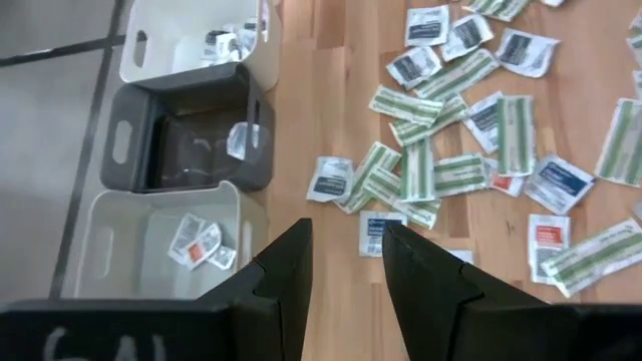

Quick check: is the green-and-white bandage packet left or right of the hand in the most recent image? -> right
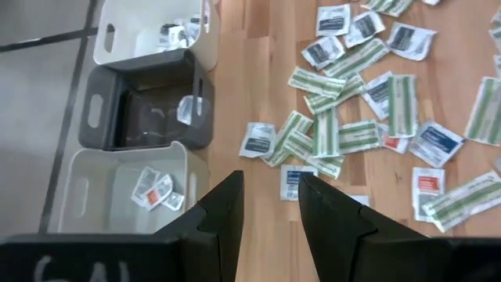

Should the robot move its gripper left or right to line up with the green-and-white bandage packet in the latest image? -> right
